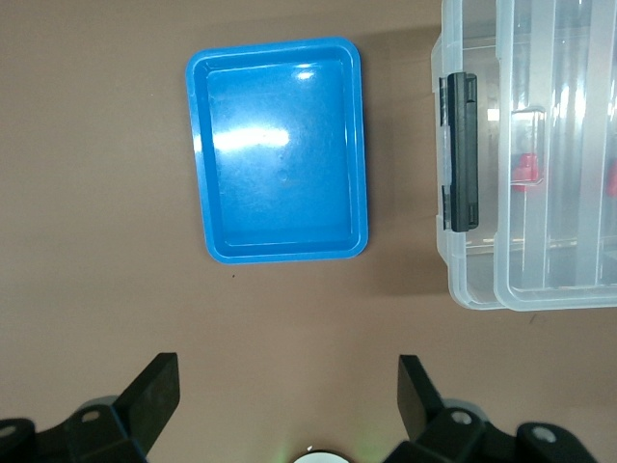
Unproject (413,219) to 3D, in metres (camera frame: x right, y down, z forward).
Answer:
(0.166, -0.027, 0.612)

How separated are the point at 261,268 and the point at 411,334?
0.933ft

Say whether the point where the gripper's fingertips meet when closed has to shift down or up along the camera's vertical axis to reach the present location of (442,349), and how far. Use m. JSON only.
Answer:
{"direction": "down", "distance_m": 0.138}

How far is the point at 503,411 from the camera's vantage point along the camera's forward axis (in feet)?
2.203

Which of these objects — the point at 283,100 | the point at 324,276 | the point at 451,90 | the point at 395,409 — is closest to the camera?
the point at 451,90

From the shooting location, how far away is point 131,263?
0.655 metres

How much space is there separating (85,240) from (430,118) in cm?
61.7

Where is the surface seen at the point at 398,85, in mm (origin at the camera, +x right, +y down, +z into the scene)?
(134, -231, 573)

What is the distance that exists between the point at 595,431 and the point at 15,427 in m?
0.873

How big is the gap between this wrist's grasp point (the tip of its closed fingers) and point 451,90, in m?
0.375

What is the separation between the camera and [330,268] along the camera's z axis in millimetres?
636

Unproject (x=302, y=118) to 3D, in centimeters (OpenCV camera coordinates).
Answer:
(-1.5, -18.6, 59.0)

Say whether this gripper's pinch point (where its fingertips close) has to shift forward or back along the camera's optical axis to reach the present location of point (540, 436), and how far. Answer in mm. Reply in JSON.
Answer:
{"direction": "back", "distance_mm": 68}

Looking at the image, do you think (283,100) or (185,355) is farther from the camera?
(185,355)

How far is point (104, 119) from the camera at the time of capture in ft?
1.995

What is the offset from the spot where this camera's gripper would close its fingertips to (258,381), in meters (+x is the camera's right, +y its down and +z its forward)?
(-0.087, 0.206, 0.522)

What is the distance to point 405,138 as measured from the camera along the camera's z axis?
0.588 m

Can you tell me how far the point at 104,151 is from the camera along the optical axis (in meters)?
0.618

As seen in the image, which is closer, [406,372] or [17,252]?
[406,372]

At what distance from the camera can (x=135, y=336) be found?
682mm

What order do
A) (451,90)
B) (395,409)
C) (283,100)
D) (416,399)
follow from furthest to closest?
(395,409), (283,100), (451,90), (416,399)

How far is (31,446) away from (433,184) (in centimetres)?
58.5

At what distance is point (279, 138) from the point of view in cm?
59.8

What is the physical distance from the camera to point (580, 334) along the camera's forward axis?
2.084 feet

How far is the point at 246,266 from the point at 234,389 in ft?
0.784

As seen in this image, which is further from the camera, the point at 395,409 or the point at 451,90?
the point at 395,409

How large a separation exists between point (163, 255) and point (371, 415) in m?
0.476
